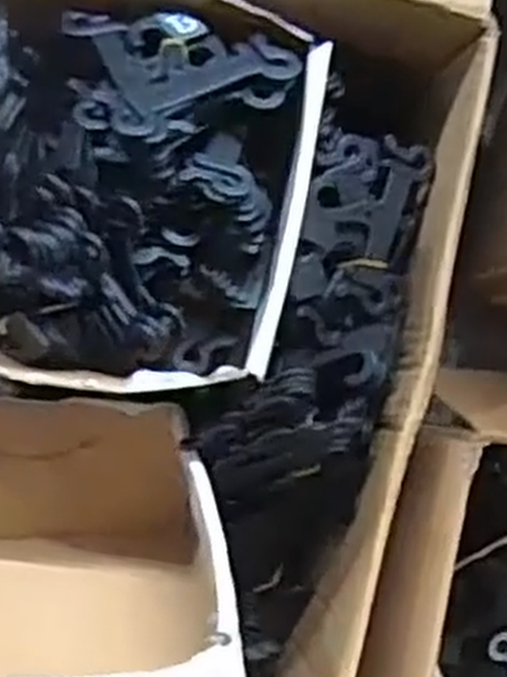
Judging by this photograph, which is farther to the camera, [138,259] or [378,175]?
[378,175]

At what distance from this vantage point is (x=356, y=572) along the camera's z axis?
1.948ft

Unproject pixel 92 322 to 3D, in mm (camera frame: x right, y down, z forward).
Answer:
(-82, -8, 526)

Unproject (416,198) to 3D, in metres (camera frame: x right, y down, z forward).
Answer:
(0.099, -0.085, 0.654)

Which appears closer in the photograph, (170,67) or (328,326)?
(170,67)

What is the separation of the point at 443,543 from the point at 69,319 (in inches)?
9.82

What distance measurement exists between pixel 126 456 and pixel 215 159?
0.192 m

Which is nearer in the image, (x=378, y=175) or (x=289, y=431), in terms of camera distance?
(x=289, y=431)

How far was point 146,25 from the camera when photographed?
54.0 cm

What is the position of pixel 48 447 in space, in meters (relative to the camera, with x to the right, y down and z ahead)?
(-0.123, 0.065, 0.611)

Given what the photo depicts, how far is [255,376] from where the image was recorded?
52.1 cm

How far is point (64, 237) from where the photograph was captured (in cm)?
49.3

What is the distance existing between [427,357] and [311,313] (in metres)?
0.076

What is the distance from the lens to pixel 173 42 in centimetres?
53.4

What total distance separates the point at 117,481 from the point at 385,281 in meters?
0.199

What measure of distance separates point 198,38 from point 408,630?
0.350 meters

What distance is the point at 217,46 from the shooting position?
21.23 inches

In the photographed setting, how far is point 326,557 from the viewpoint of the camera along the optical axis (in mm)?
678

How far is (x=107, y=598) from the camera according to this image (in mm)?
632

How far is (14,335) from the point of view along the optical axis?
0.518 metres

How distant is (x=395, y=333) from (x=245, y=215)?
148 millimetres
